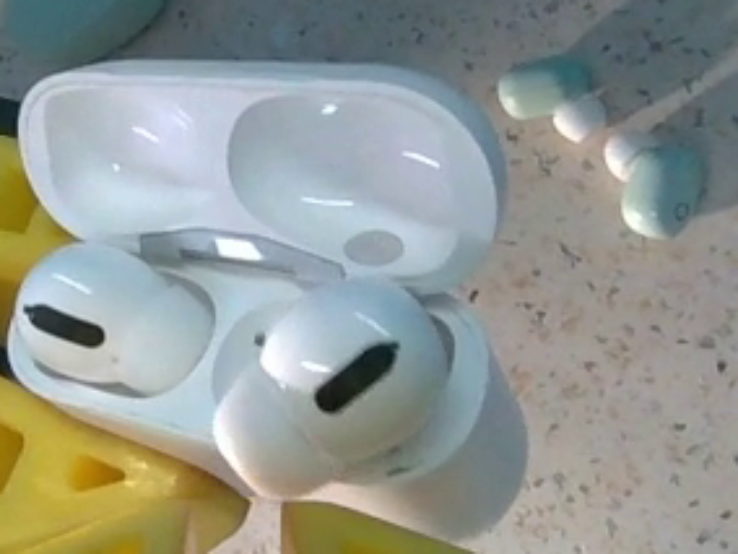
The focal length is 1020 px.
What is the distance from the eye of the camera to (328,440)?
94 millimetres

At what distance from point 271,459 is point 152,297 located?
2.2cm

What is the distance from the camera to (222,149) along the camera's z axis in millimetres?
104

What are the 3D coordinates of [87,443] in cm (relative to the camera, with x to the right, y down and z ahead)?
(-3.3, 1.9, 11.8)

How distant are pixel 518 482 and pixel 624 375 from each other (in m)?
0.147

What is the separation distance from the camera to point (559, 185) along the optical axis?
26.3cm

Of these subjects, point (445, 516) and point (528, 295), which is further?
point (528, 295)

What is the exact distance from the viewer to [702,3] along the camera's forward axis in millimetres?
252

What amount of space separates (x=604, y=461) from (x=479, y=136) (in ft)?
0.571

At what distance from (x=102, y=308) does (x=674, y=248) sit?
0.175 metres

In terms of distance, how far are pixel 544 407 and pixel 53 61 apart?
0.191 m

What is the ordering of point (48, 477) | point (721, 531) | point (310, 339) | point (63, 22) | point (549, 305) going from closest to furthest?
point (310, 339), point (48, 477), point (721, 531), point (549, 305), point (63, 22)

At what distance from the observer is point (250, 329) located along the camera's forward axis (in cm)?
10.7

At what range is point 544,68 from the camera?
0.254m

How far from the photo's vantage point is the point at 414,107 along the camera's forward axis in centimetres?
9.3

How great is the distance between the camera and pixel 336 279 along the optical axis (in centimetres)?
10.4

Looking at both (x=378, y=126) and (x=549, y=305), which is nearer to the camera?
(x=378, y=126)

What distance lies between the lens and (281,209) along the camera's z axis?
4.12 inches

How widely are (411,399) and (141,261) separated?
36 millimetres

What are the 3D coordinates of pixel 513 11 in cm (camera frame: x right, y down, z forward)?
(3.8, -7.1, 27.3)

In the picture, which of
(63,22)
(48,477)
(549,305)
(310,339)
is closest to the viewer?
(310,339)

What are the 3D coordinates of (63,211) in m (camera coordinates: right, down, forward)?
(-0.037, -0.008, 0.119)
